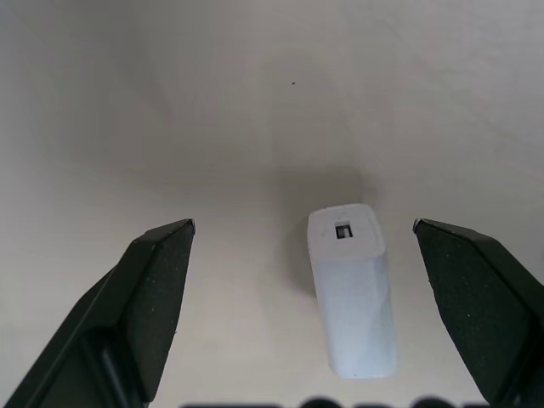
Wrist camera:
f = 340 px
the white charger maximum length: 5.7 centimetres
the white charger camera distance: 9.8 centimetres
the white charger width: 2.2 centimetres
